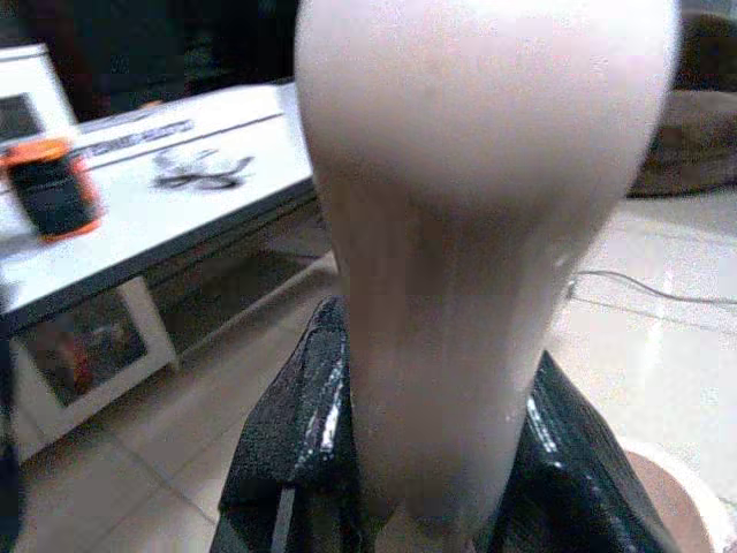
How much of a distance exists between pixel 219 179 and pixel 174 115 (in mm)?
335

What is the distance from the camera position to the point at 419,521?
0.197ft

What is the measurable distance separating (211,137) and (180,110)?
7.5cm

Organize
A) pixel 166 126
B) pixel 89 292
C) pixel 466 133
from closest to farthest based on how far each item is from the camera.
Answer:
pixel 466 133 → pixel 89 292 → pixel 166 126

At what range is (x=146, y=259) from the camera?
17.62 inches

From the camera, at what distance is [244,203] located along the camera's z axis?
511 millimetres

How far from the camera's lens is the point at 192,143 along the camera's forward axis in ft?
2.754

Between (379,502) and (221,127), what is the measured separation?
92.3 cm

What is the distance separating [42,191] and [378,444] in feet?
1.766

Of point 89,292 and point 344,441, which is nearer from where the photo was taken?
point 344,441

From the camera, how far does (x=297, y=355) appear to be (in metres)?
0.069

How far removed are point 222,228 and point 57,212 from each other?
168mm

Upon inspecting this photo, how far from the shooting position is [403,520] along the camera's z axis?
6.1 centimetres

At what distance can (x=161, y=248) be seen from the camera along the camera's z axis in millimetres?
455

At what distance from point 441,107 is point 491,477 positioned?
0.044 metres

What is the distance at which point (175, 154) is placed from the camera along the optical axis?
0.746 m

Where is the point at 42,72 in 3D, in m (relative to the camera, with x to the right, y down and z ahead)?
(-0.697, -0.436, 0.992)

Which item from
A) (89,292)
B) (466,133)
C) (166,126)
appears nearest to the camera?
(466,133)

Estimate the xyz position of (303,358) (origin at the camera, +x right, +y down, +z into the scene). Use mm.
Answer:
(-10, 11, 67)

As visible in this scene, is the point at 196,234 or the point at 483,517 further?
the point at 196,234

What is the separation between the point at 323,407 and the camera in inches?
2.31

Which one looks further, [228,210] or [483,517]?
[228,210]

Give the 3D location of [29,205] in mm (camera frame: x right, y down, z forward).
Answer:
(-342, -72, 469)
